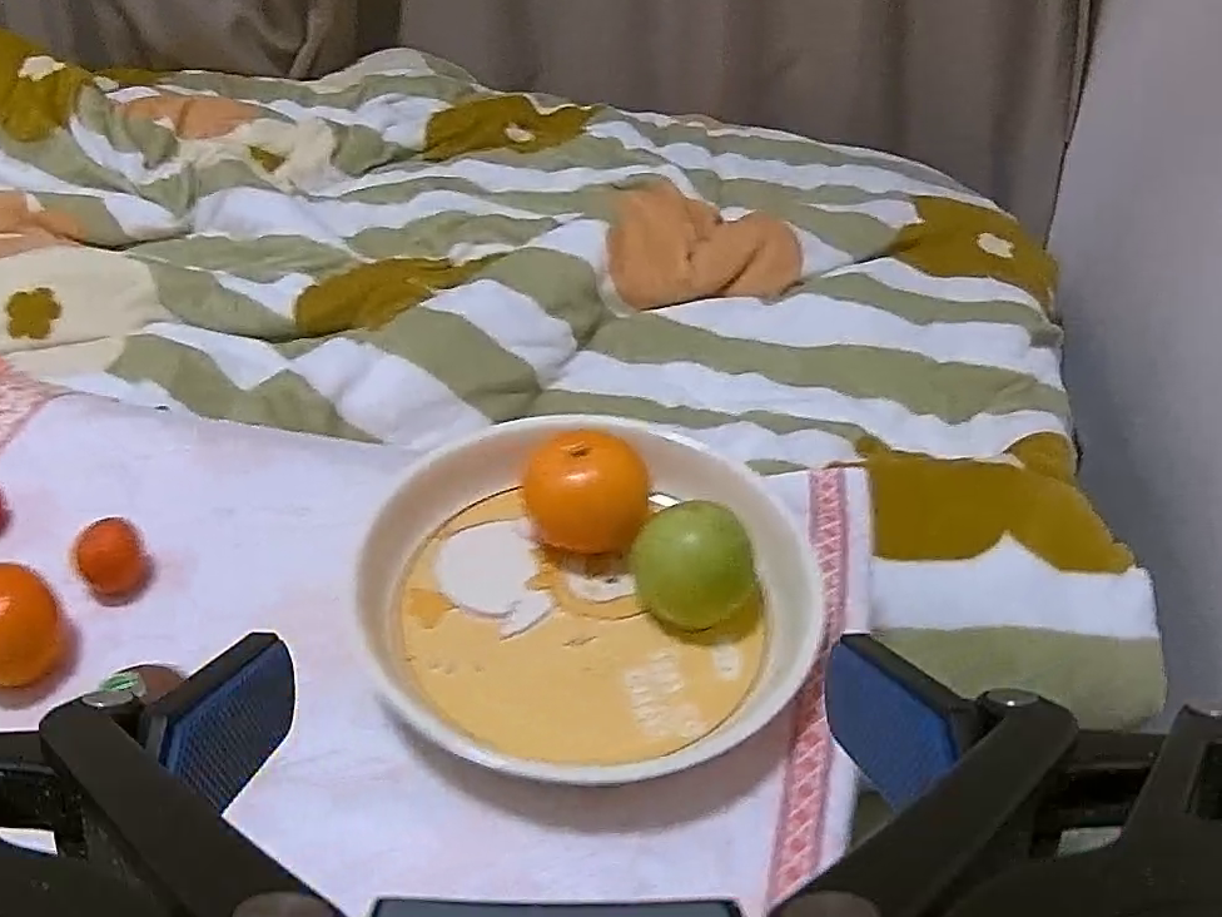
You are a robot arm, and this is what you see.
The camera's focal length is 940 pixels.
| width of the green fruit at column 689, row 555 in scene | 5 centimetres |
| distance from camera to the green fruit at column 689, row 555 | 38 centimetres |
